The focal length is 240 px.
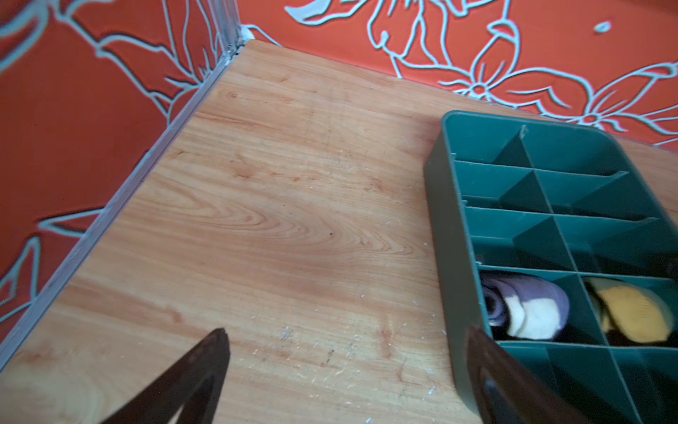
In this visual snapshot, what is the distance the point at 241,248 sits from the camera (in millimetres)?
272

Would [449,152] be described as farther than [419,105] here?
No

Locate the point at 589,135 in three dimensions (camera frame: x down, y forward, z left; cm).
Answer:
(-8.3, 30.6, -31.6)

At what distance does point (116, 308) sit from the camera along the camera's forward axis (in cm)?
23.1

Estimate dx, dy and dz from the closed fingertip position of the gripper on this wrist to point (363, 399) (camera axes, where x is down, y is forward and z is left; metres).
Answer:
(0.118, 0.127, -0.019)

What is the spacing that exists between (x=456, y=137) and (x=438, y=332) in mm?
229

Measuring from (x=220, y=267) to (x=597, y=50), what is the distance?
0.641 meters

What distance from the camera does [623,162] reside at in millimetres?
291

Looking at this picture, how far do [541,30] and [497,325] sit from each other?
0.439 metres

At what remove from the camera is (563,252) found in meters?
0.248

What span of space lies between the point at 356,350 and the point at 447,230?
0.153 meters

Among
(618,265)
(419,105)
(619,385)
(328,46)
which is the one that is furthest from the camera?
(328,46)

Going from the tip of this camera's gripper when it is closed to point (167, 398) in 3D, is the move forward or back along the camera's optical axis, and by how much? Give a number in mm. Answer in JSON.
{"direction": "back", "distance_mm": 30}

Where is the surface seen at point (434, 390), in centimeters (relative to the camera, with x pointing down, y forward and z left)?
(16.9, 23.1, -8.8)

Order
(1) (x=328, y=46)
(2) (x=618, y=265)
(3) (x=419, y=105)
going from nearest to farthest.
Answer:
1. (2) (x=618, y=265)
2. (3) (x=419, y=105)
3. (1) (x=328, y=46)

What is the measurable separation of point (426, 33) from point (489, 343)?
48.1 cm

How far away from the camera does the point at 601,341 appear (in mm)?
206

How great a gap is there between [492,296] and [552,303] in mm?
54

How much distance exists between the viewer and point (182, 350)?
222 millimetres

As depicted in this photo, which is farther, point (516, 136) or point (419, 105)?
point (419, 105)

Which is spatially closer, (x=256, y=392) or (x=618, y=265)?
(x=256, y=392)

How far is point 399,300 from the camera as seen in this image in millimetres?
267

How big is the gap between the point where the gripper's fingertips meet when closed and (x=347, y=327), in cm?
16.9

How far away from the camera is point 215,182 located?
1.009 ft

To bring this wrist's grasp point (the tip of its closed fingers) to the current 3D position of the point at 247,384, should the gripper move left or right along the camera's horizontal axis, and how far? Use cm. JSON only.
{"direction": "left", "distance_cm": 8.7}

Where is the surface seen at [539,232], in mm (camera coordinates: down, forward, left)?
(30, 278, -229)

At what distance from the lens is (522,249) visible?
30.0 centimetres
